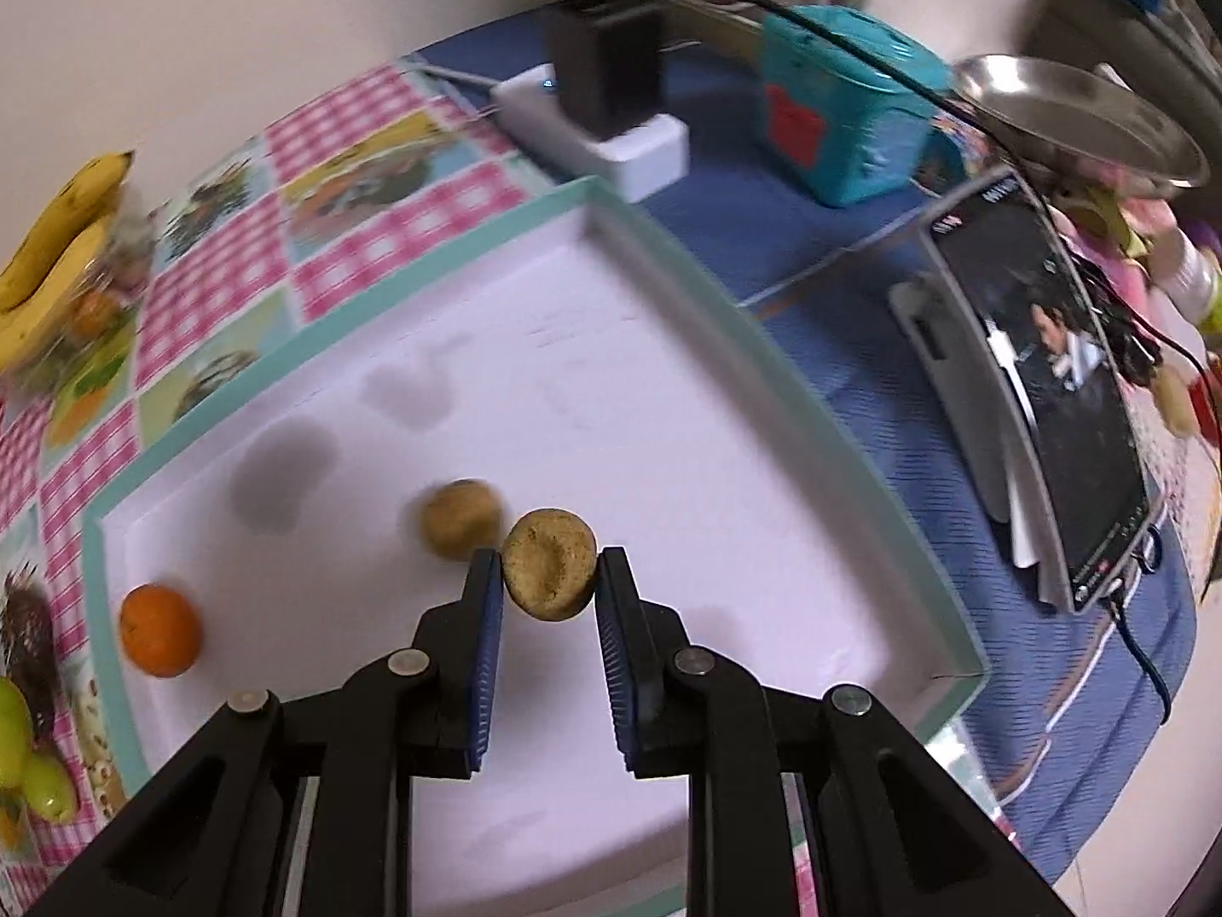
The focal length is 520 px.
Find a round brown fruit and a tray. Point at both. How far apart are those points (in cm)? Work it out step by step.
Round brown fruit: pixel (550, 565), depth ≈ 11.0 cm
Tray: pixel (631, 356), depth ≈ 18.7 cm
Offset across the image ≈ 6.3 cm
Depth offset = 18.7 - 11.0 = 7.7 cm
Straight-line distance = √(offset across the image² + depth offset²) = √(6.3² + 7.7²) = 9.9 cm
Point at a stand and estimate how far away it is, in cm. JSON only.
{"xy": [954, 397], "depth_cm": 15.6}
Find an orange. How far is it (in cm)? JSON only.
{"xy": [159, 630], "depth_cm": 14.6}
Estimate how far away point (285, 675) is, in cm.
15.9
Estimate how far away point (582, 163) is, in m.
0.227
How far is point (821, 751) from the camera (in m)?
0.060
